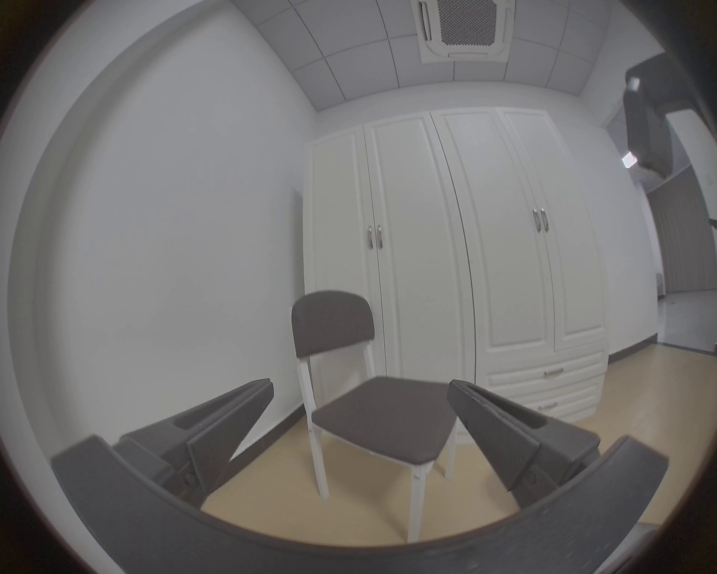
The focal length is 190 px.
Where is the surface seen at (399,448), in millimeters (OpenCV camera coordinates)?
(88, 335, 327)

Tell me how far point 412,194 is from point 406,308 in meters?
0.536

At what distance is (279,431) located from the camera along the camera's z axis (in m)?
0.893

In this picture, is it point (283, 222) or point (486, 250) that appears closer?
point (486, 250)

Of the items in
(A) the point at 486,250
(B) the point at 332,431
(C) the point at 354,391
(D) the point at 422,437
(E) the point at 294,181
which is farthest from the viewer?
(E) the point at 294,181

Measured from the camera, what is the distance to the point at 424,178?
831 millimetres

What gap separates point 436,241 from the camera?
31.80 inches

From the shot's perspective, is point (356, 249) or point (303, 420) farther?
point (303, 420)

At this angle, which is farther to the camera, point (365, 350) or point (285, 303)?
point (285, 303)

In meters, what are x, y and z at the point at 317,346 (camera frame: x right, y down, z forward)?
(-0.123, 0.177, 0.577)

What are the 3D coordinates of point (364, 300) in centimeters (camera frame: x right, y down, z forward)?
(2.7, 5.0, 82.3)

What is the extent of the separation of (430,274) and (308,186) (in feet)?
2.712

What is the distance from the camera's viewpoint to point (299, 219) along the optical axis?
136.9 cm

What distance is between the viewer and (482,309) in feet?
2.415

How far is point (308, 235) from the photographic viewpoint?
1003 mm

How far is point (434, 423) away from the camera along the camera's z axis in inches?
15.69

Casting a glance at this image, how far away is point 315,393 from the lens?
944 mm

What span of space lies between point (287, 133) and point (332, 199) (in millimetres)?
908

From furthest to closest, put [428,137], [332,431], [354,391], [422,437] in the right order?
1. [428,137]
2. [354,391]
3. [332,431]
4. [422,437]

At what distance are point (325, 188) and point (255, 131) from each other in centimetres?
63.1

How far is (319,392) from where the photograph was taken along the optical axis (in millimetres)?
941

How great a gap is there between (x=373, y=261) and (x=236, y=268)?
2.120 ft

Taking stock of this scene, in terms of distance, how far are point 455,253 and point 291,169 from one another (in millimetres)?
1292
